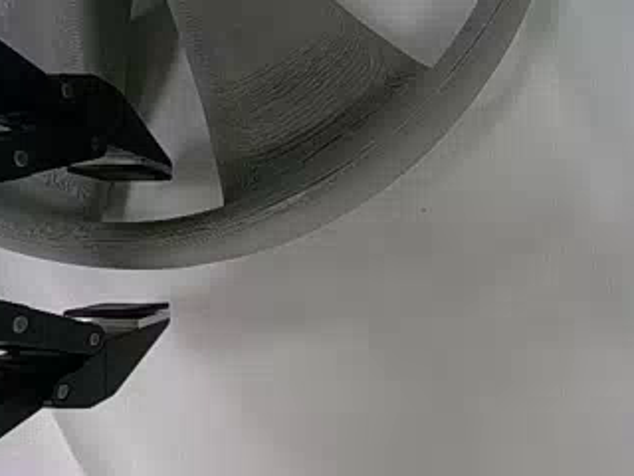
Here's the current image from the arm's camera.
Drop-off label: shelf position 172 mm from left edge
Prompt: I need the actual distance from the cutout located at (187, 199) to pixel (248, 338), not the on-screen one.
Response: about 6.2 cm

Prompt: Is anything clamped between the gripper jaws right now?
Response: No, the jaws are open and nothing is clamped between them.

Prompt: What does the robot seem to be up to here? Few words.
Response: Probably approaching a grey part to grasp it

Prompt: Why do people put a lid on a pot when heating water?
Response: A lid traps heat and steam, so the water boils faster.

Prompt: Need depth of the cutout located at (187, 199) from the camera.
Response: about 17.9 cm

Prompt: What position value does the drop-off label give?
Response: The label gives 172 mm from the left edge.

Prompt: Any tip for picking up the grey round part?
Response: Grip it by the curved outer rim, closing slowly so it doesn't slip or get scratched.

